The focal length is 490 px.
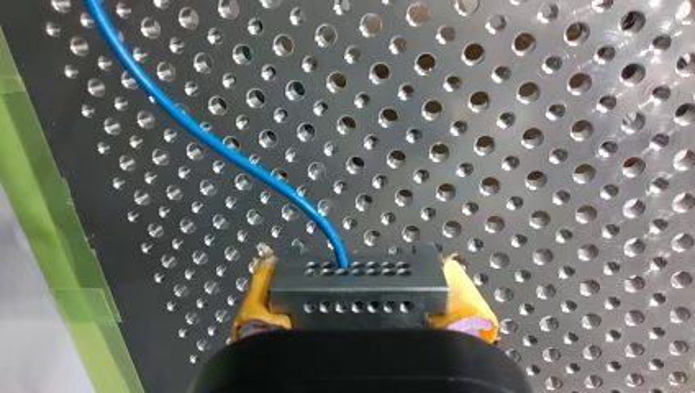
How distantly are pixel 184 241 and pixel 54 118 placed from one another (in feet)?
0.298

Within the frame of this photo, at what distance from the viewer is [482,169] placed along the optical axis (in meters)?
0.227

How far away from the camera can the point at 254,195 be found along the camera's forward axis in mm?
255

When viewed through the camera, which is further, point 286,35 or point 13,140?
point 13,140

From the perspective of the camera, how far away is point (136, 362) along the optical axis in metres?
0.325

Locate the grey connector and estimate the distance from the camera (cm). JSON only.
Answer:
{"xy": [361, 290], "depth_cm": 11.1}

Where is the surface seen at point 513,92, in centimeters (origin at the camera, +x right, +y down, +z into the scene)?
(7.0, -5.0, 21.1)

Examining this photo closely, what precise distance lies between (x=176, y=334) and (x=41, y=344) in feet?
0.356

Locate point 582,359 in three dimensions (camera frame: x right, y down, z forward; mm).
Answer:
(122, 78, 260)

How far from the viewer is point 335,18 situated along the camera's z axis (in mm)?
212

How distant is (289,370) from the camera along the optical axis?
7.8 centimetres

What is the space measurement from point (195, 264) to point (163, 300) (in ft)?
0.124

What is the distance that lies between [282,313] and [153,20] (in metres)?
0.173

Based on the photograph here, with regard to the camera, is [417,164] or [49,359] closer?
[417,164]

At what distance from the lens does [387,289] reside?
0.111 metres

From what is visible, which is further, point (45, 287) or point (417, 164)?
point (45, 287)

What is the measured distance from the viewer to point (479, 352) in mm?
82

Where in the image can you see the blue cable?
(204, 140)

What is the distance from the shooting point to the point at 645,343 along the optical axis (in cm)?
25.0
